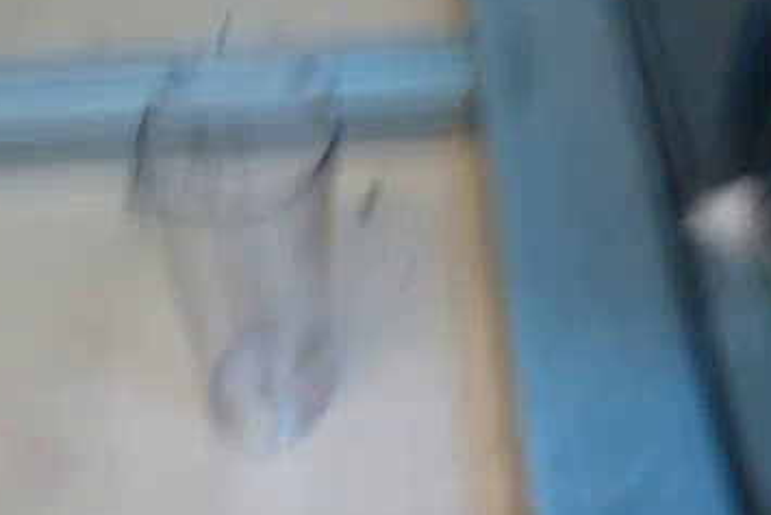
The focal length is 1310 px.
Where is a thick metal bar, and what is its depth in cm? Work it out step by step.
Pixel: (22, 109)
Edge pixels: (59, 66), (65, 159)
Apparent size = √((65 − 59)² + (159 − 66)²) = 93 px
Physical size ≈ 3.5 cm
Distance = focal length × physical size / apparent size = 1310 × 3.5 / 93 = 49.3 cm
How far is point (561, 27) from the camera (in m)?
0.450
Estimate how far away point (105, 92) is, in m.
0.469
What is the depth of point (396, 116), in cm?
46.6
